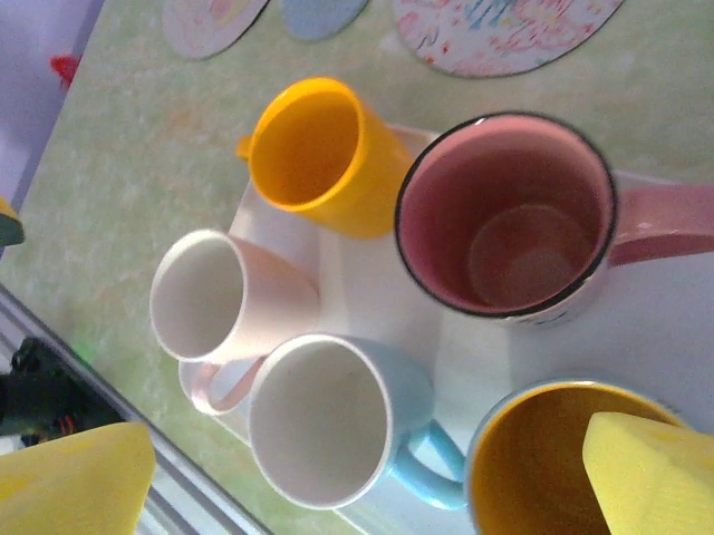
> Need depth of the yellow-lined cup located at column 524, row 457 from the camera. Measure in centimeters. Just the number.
24.4
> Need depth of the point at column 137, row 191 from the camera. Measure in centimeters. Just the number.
48.1
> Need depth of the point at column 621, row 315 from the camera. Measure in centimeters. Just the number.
24.7
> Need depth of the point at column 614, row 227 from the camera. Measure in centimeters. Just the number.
15.4
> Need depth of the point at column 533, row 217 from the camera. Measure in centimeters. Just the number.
27.2
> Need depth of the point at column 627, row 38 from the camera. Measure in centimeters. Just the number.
27.5
